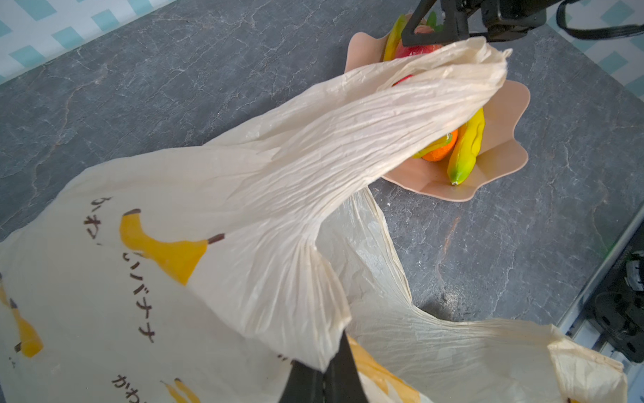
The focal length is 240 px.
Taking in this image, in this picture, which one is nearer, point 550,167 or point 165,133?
point 165,133

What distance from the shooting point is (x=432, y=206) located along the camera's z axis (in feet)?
1.06

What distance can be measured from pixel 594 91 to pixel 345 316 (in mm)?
602

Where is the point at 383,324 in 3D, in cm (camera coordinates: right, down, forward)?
(7.1, 13.2, 27.6)

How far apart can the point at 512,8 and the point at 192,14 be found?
44.4cm

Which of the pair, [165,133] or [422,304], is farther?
[165,133]

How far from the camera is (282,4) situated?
0.41 metres

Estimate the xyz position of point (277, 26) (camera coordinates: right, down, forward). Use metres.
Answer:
(-0.076, -0.277, 0.392)

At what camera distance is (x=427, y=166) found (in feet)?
1.06

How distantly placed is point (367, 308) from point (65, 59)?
0.55 m

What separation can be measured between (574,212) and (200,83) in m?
0.57

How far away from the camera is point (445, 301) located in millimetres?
293

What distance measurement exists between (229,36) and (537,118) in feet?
1.69

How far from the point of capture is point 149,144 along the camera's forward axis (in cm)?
32.1

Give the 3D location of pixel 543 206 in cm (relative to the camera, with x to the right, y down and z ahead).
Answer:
(31.3, 0.6, 33.6)

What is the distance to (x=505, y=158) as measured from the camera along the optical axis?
287mm

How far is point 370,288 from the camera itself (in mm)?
286

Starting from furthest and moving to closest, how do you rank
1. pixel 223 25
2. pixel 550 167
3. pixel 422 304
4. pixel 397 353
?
pixel 223 25
pixel 550 167
pixel 422 304
pixel 397 353

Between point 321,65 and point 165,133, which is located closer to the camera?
point 165,133

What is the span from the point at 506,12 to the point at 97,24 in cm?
55.6

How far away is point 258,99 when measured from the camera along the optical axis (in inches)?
13.86

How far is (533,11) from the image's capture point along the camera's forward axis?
0.631 ft

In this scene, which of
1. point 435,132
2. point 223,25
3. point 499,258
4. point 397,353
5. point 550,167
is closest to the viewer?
point 435,132
